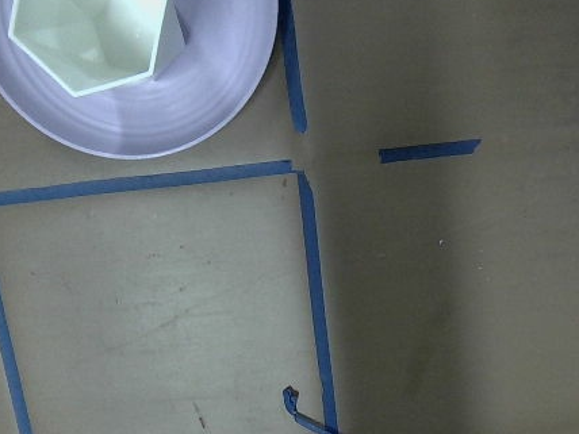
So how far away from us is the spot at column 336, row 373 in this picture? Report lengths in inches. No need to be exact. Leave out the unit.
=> 19
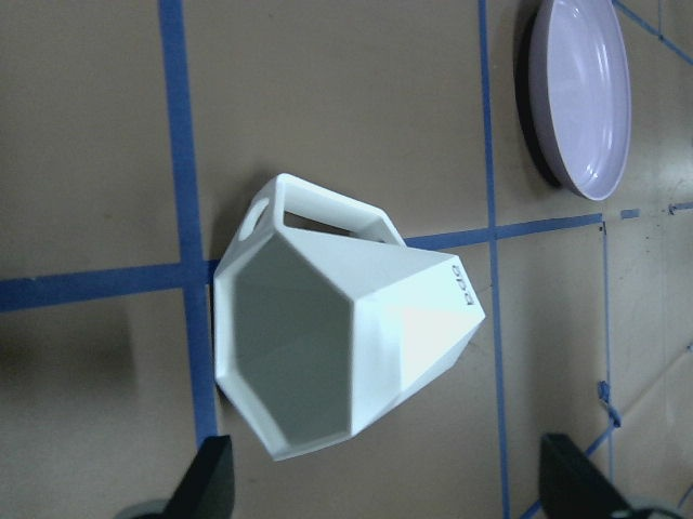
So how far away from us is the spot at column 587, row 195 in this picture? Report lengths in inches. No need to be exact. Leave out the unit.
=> 17
